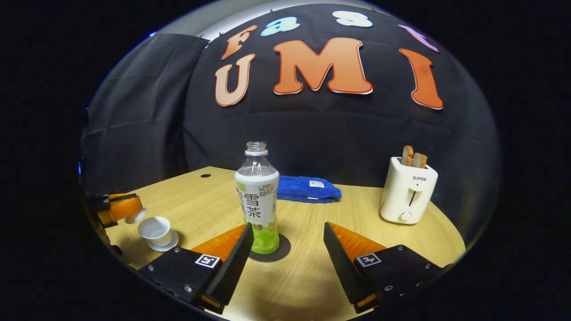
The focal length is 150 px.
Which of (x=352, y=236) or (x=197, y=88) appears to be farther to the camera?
(x=197, y=88)

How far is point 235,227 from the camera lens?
0.269 m

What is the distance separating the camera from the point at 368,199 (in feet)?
1.281

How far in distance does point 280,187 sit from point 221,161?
422 mm

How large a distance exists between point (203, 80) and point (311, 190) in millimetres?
932

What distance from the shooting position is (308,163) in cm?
50.7

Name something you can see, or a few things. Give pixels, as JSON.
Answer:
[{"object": "open teacup", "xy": [155, 228]}]

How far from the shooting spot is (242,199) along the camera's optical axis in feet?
0.557

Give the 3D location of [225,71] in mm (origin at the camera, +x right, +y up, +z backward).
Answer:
(-317, 551, -539)

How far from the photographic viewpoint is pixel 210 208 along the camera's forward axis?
0.333 m

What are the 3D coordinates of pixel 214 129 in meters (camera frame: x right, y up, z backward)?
(-0.371, 0.200, -0.644)

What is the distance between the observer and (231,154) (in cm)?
64.2

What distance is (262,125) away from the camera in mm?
531

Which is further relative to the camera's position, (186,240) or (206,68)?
(206,68)

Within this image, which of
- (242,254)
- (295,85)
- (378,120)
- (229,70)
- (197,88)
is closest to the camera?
(242,254)

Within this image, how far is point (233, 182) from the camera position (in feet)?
1.741

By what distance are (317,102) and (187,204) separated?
1.795 feet

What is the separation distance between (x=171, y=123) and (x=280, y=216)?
0.900 m
